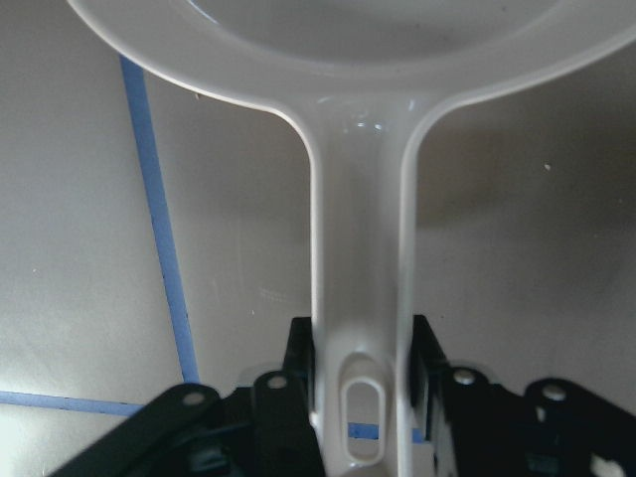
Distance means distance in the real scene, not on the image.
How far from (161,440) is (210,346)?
6.34 inches

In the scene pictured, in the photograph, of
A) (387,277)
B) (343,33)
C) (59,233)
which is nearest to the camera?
(387,277)

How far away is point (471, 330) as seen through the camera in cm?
22.1

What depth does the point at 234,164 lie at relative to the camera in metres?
0.21

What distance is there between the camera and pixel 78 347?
260 millimetres

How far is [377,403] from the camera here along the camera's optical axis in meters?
0.24

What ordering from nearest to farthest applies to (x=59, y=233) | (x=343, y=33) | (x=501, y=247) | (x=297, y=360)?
(x=297, y=360), (x=343, y=33), (x=501, y=247), (x=59, y=233)

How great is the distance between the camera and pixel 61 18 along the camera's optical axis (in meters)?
0.20

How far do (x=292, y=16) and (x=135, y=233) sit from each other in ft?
0.41

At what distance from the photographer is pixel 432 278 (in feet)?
0.70

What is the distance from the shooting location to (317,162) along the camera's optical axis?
153 millimetres

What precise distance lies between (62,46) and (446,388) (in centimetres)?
20.9

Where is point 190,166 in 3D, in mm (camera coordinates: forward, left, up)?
(213, 62, 32)

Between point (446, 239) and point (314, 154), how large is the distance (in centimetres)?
8.4

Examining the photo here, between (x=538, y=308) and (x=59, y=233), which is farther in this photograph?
(x=59, y=233)

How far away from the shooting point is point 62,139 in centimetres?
21.8

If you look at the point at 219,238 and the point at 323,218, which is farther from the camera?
the point at 219,238

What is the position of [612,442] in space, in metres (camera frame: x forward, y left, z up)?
(0.090, -0.056, -0.040)

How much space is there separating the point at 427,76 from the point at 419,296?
0.10 m

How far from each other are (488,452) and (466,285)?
13.4cm

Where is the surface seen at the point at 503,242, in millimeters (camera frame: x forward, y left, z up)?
(204, -78, -3)

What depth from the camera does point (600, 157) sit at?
18.6cm

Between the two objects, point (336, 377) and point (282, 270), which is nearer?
point (336, 377)
